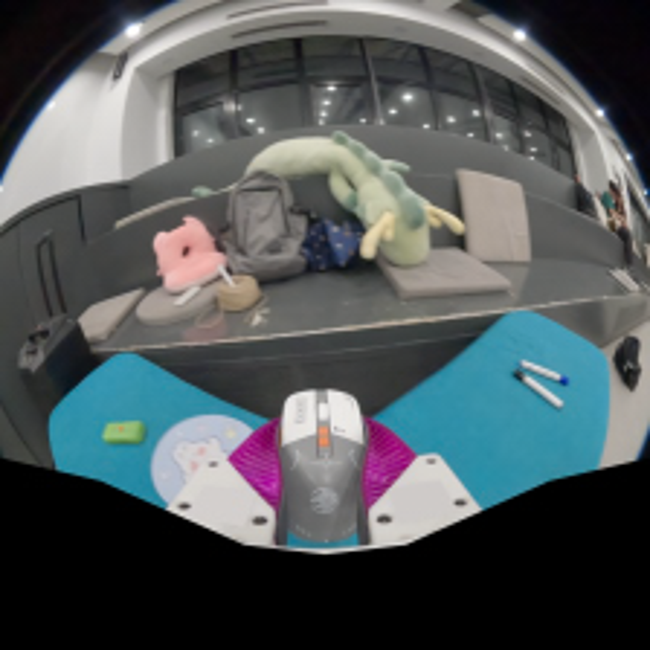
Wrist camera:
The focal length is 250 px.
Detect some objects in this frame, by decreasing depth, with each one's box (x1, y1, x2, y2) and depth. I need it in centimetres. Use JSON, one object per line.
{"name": "pink plush pillow", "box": [154, 218, 226, 293], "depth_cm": 97.6}
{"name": "gray seat cushion", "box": [456, 168, 531, 261], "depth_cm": 96.3}
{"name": "navy blue patterned bag", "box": [302, 221, 366, 270], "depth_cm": 95.1}
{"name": "gray backpack", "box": [223, 171, 308, 281], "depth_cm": 89.7}
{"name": "gray seat cushion", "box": [377, 247, 511, 299], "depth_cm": 83.5}
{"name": "gray seat cushion", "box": [136, 281, 218, 325], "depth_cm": 79.0}
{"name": "beige round container", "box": [218, 276, 261, 310], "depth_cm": 78.1}
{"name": "green dragon plush toy", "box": [247, 131, 464, 267], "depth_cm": 75.7}

